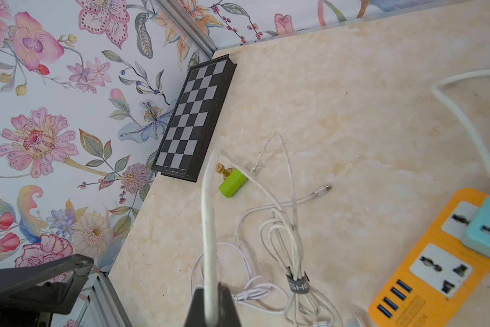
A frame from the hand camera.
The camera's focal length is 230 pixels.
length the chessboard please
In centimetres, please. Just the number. 31.8
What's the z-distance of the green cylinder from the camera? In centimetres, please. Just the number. 44.9
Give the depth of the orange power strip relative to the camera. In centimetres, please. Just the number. 22.3
